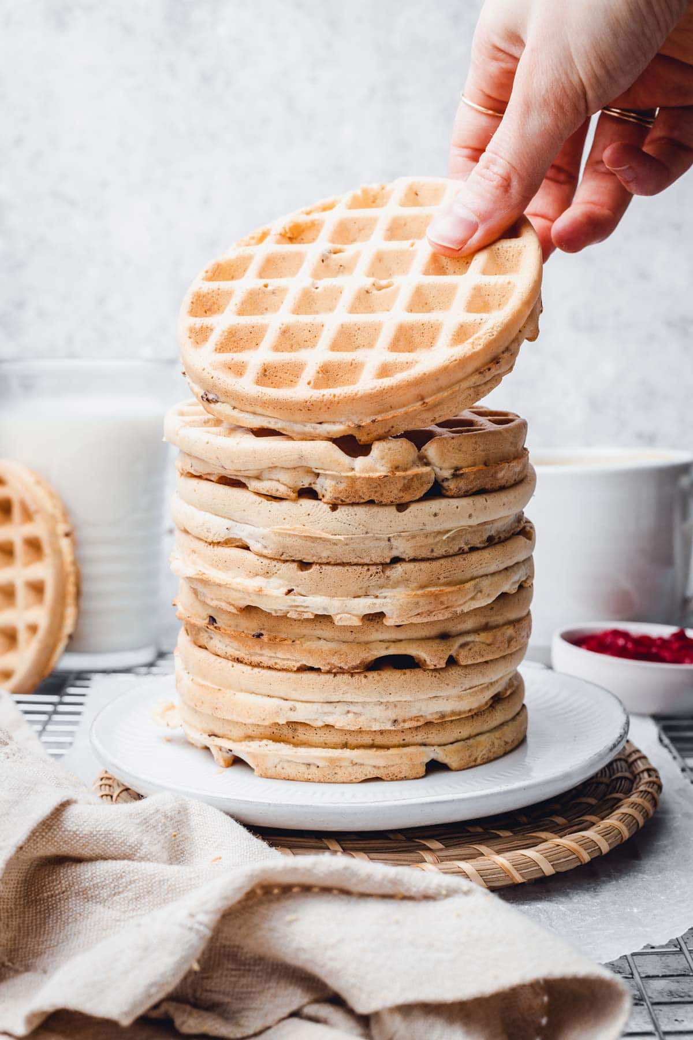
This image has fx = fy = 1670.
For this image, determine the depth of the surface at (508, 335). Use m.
0.528
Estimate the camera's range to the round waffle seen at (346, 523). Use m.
0.527
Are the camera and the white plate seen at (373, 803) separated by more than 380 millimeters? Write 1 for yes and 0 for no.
1
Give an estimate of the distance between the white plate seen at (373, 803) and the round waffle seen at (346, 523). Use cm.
8.7
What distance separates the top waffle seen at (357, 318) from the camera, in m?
0.556
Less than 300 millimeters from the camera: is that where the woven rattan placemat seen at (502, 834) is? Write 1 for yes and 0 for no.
0
